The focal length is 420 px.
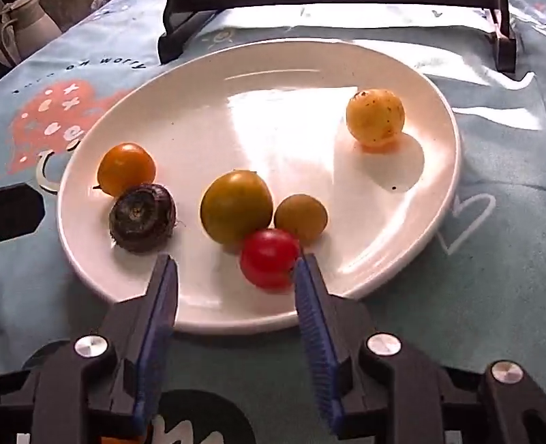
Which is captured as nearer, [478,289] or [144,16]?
[478,289]

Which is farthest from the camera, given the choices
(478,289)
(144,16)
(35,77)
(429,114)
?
(144,16)

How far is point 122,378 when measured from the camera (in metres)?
0.075

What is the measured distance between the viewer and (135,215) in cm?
23.2

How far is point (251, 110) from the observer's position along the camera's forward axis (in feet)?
1.036

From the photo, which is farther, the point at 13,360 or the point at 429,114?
the point at 429,114

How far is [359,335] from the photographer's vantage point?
0.297 ft

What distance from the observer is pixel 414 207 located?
216 millimetres

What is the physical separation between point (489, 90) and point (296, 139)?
0.533 ft

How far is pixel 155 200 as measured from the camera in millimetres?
233

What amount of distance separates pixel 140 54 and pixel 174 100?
14.8 cm

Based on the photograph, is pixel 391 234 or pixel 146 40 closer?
pixel 391 234

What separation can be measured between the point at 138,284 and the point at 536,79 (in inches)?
12.84

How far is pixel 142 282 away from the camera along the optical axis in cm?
22.1

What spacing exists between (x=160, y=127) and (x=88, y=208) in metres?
0.100

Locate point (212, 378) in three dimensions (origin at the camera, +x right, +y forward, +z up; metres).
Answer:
(-0.028, 0.190, -0.076)

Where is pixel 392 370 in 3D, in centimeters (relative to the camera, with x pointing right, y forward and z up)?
(2.4, 7.7, -3.0)

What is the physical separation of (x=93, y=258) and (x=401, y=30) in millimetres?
331

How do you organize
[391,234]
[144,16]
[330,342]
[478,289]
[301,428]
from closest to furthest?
[330,342]
[301,428]
[478,289]
[391,234]
[144,16]

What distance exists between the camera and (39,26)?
0.836m

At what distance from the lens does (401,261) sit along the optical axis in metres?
0.174

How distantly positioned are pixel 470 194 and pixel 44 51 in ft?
1.823

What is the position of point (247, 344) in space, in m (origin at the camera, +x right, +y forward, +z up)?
(-0.012, 0.199, -0.060)
